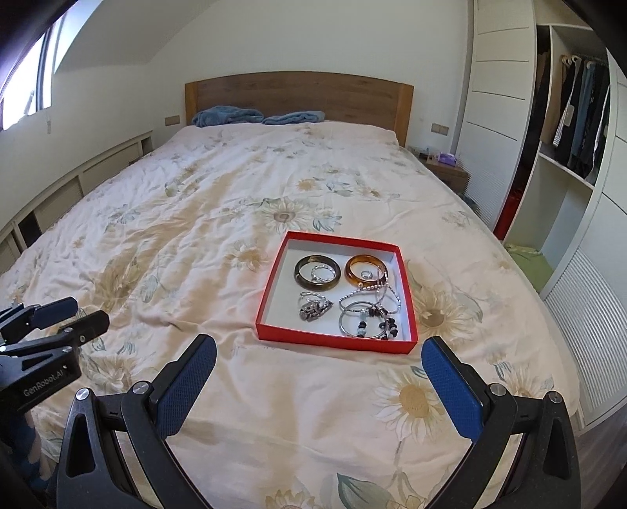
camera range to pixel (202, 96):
145.3 cm
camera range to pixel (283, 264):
41.7 cm
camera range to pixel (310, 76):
141.0 cm
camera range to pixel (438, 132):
169.4 cm
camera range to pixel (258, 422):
21.2 cm
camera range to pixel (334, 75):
140.0 cm
